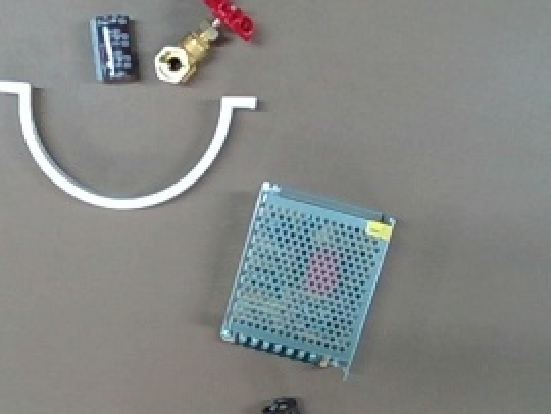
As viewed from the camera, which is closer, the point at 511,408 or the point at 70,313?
the point at 70,313

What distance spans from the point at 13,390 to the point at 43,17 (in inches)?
11.91

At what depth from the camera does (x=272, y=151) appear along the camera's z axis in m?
0.626

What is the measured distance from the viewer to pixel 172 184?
622 mm

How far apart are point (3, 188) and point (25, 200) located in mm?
20

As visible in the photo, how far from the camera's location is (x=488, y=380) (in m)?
0.660

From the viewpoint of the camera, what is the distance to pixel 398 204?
2.097ft

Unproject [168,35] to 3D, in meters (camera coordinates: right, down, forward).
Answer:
(-0.084, -0.132, 0.611)

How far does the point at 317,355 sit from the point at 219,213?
136 mm

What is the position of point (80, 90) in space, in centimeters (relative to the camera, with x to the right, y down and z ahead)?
(-15.3, -9.1, 60.9)

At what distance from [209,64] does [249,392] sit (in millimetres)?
265

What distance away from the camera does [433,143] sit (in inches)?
25.07

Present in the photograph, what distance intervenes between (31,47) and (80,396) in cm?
28.4

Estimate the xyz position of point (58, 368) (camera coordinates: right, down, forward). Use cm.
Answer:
(-17.9, 13.2, 62.8)

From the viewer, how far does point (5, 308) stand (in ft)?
2.033

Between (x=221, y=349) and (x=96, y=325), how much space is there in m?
0.103

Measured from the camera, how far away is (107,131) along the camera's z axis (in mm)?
614

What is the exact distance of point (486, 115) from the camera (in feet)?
2.094

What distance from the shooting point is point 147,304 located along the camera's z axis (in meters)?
0.630
